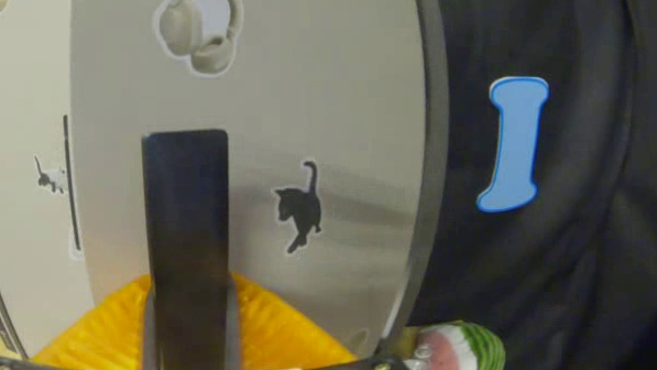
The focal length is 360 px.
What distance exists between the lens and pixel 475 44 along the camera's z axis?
0.546 metres

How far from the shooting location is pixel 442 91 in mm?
220

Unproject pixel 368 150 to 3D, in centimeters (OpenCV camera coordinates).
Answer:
(2.3, -2.1, 19.6)

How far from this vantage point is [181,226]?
5.12 inches

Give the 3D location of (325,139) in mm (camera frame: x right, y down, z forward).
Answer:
(-1, -26, 182)

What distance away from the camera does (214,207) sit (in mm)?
135

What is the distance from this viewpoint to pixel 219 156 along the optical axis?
0.132 m

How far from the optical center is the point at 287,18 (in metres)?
0.158

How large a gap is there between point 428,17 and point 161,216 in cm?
21.2

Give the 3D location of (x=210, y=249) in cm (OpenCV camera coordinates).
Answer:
(-4.7, 3.1, 13.8)

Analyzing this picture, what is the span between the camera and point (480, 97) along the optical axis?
0.569 metres

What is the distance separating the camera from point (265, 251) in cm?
17.8

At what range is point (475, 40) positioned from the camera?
544 mm
